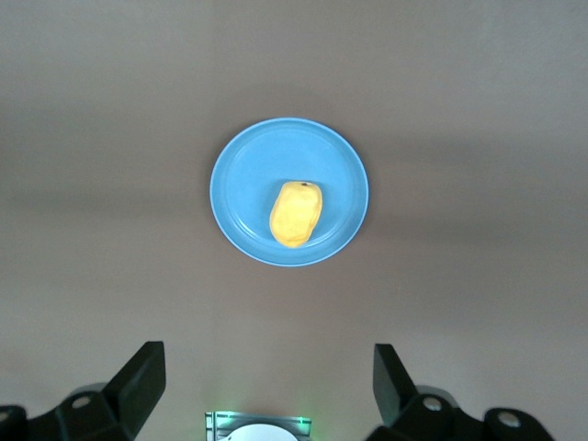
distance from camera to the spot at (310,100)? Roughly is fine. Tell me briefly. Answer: About 42 centimeters.
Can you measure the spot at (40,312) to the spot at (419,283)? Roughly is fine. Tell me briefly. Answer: roughly 59 centimeters
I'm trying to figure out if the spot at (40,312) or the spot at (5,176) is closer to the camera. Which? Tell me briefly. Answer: Looks like the spot at (5,176).
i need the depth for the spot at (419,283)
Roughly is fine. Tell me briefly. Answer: It's 51 centimeters away.
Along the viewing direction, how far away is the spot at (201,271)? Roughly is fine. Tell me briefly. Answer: About 52 centimeters from the camera.
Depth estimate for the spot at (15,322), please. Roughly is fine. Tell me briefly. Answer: 57 centimeters or so.
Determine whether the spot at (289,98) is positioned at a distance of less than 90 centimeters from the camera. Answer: yep
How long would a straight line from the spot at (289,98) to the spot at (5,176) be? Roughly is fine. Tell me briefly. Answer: approx 39 centimeters
